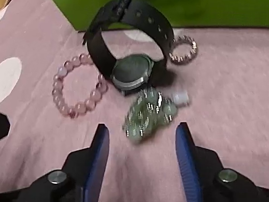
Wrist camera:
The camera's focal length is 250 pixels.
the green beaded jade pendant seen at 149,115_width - 1.1 inches
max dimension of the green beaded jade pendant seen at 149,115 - 1.7 inches
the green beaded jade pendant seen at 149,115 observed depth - 5.6 inches
